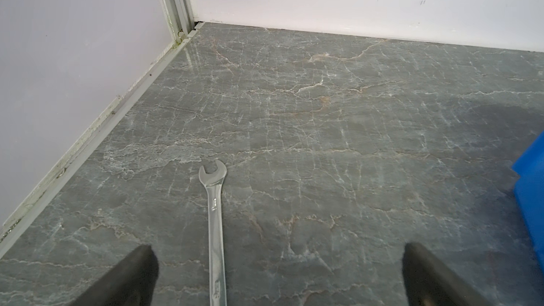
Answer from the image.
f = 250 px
Is the silver wrench at (216, 245) further left than the gripper is? Return a boolean.
true

Estimate how much forward motion is left before the fingertips draw even with the silver wrench at (216, 245). Measure in centimeters.
6.5

